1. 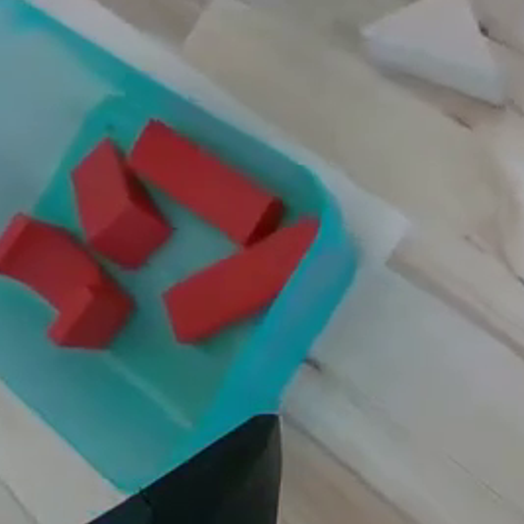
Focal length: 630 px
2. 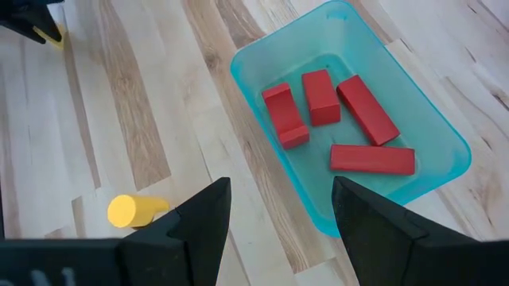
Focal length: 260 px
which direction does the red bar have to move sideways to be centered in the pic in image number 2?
left

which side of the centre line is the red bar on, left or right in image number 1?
left

